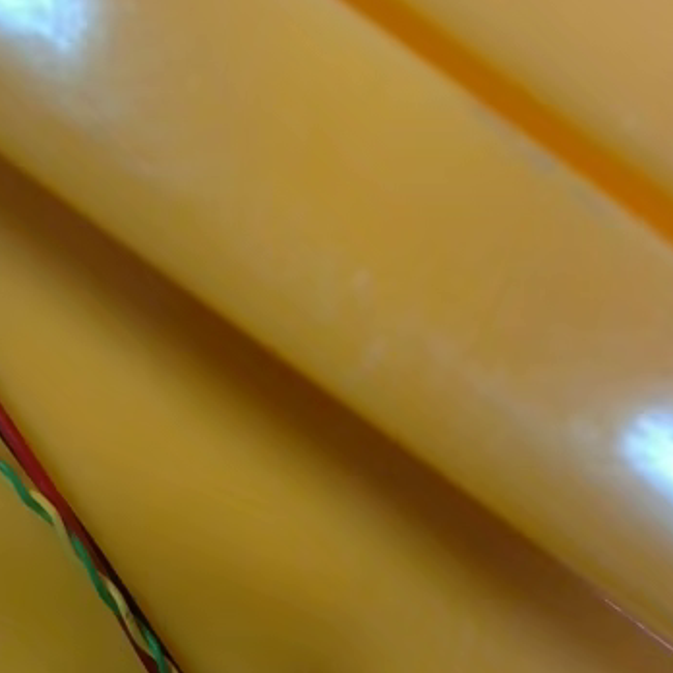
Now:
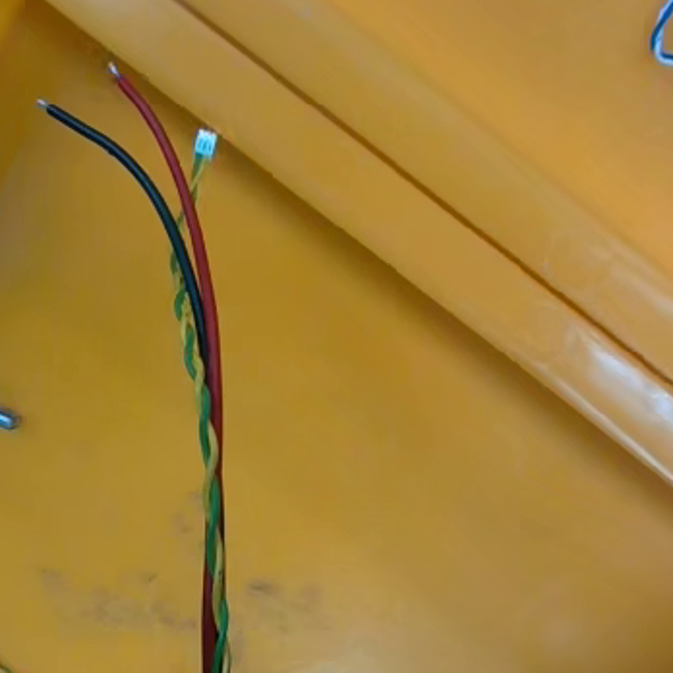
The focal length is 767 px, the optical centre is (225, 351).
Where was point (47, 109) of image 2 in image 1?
out of view
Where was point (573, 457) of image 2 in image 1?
out of view
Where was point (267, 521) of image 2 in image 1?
out of view
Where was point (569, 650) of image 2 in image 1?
out of view
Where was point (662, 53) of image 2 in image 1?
out of view
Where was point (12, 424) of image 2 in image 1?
out of view
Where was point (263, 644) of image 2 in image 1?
out of view
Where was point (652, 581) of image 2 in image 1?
out of view
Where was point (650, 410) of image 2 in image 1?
out of view
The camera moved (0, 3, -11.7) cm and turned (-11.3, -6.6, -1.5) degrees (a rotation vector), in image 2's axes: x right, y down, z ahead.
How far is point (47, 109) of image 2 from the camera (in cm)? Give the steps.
Same point in image 1: out of view, so can't triangulate
Estimated depth ≈ 21.7 cm
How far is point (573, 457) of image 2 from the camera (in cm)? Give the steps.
Same point in image 1: out of view, so can't triangulate
Estimated depth ≈ 22.0 cm
